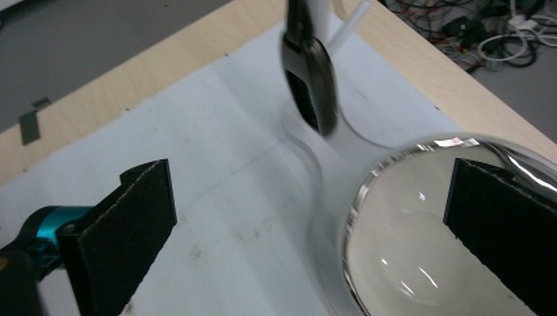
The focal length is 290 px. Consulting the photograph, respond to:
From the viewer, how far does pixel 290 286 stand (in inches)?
9.10

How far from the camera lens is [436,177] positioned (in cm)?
17.8

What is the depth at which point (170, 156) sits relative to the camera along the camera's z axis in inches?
11.41

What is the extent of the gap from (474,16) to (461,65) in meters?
0.247

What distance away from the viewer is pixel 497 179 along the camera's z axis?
7.0 centimetres

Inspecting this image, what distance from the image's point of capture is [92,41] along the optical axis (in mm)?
1263

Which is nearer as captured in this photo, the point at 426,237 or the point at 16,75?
the point at 426,237

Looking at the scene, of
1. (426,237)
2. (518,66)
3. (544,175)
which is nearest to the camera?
(544,175)

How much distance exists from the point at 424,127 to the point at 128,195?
0.262 meters

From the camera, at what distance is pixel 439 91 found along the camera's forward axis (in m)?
0.299

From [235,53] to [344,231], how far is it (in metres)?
0.251

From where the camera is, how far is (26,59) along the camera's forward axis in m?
1.260

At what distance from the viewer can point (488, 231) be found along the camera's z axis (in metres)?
0.073

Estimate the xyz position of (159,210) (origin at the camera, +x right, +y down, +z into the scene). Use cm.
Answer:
(-3.5, 1.6, 8.5)

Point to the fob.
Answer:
(313, 86)

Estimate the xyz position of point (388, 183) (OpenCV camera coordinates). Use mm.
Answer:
(69, 16, 180)

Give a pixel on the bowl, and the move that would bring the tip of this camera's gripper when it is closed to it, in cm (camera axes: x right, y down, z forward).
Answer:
[409,242], offset (9.3, 5.9, 10.8)

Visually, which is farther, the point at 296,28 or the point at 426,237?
the point at 426,237

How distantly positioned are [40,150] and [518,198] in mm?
422
